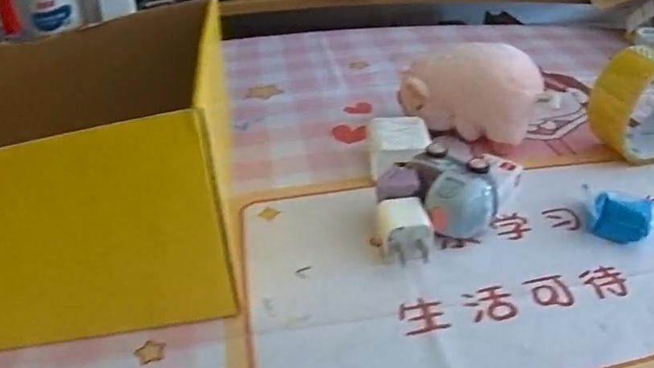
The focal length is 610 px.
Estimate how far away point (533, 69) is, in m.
0.430
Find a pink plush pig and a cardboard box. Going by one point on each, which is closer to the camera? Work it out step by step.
Pink plush pig: at (469, 89), depth ≈ 42.5 cm
Cardboard box: at (42, 191), depth ≈ 23.2 cm
Depths: 23.2 < 42.5
Closer to the camera: cardboard box
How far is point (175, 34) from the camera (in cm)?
39.7
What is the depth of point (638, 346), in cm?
29.4
